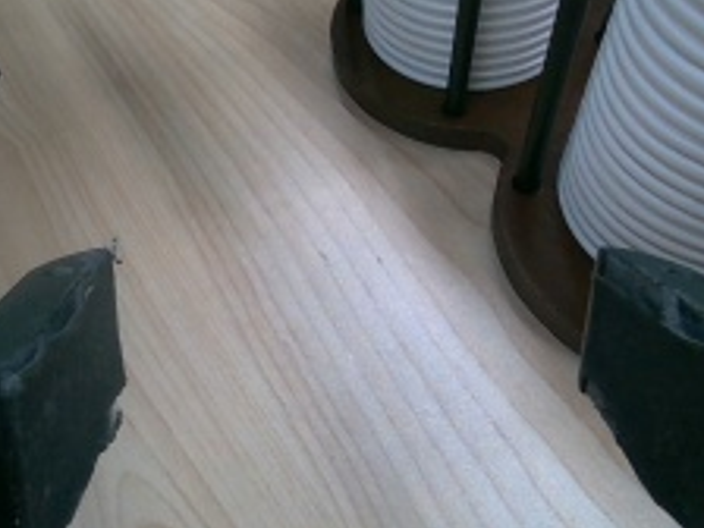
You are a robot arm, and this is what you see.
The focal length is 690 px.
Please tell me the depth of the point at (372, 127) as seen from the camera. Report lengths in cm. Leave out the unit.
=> 24.4
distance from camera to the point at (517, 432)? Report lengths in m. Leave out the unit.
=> 0.185
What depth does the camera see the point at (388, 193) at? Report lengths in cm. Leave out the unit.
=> 22.9
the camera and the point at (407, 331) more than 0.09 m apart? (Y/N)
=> Y
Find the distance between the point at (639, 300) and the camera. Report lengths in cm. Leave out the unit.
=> 8.7
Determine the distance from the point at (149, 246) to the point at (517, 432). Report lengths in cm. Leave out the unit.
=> 12.6
